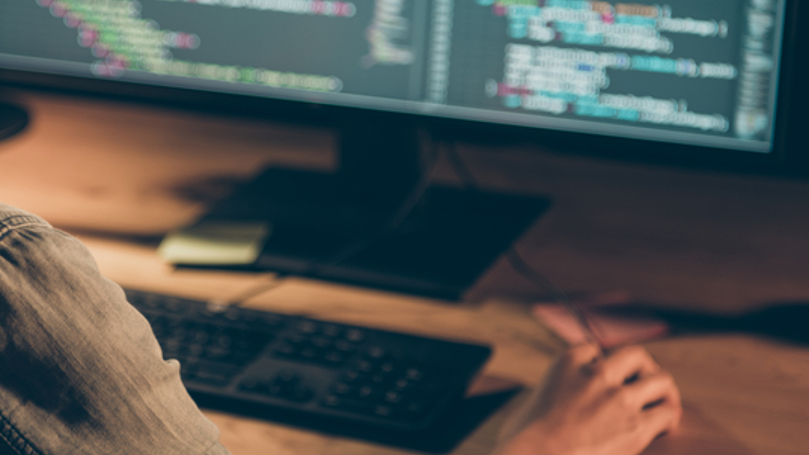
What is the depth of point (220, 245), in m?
1.076
